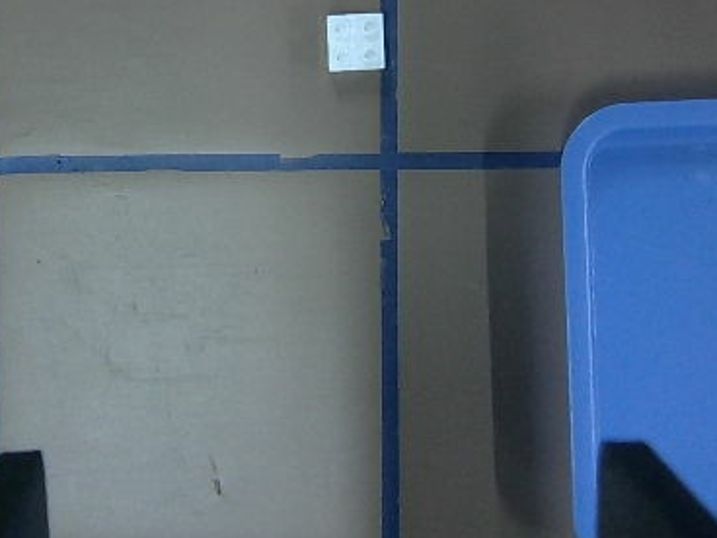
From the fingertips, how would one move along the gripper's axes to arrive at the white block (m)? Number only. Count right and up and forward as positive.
[+0.046, +0.077, +0.359]
